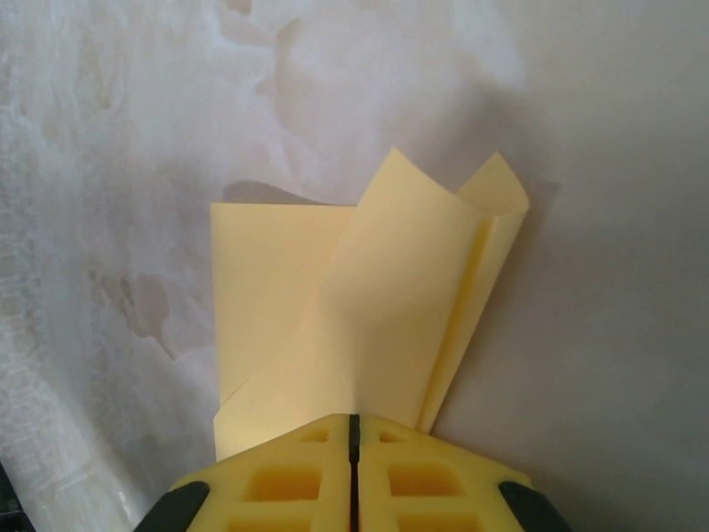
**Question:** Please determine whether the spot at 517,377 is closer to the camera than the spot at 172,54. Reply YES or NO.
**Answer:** YES

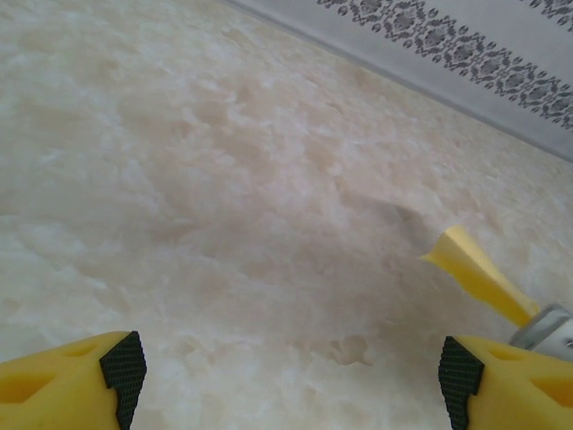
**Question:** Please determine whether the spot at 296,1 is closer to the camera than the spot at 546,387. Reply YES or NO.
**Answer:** NO

